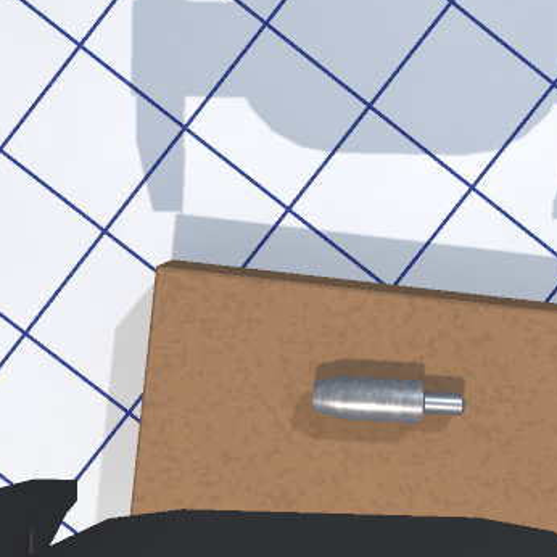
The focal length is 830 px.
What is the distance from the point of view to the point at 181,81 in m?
0.236

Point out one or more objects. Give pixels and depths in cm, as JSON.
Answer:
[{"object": "box", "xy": [301, 330], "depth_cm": 21.6}, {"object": "plug", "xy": [382, 400], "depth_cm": 20.6}]

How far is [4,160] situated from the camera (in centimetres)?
24.1

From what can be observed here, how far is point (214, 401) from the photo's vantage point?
0.719ft

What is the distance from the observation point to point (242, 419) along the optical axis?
0.219 metres

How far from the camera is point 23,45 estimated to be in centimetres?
23.8

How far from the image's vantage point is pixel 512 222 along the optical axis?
0.768 ft

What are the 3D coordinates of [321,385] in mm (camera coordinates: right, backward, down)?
(11, -209, 27)

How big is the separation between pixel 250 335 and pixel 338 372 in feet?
0.082

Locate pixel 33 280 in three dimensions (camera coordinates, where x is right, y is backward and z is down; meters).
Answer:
(-0.070, -0.244, 0.001)

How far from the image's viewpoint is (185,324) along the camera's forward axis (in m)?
0.218

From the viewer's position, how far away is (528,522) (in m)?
0.217
